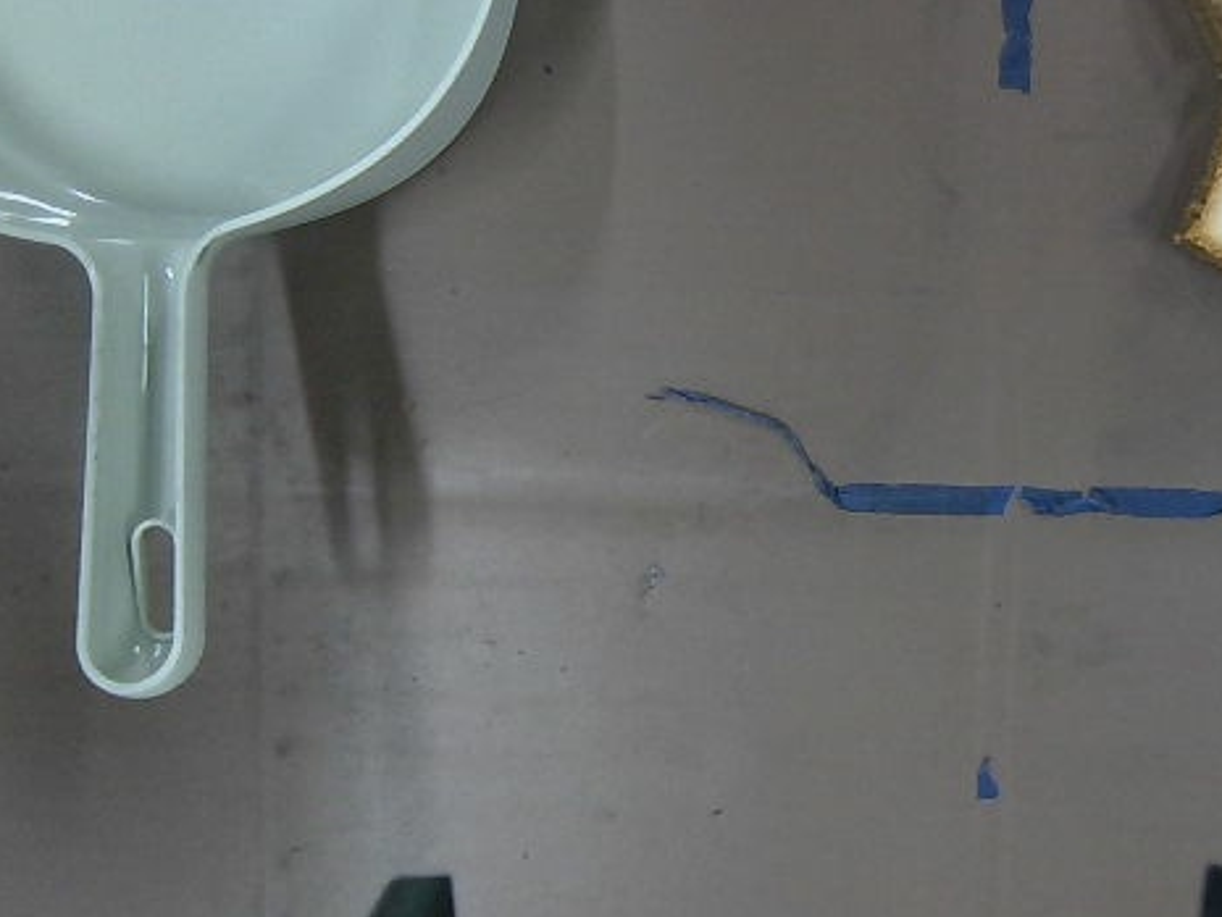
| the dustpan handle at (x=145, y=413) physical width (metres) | 0.031 |
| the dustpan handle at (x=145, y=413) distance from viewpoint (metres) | 0.345 |
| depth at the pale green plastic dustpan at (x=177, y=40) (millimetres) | 404 |
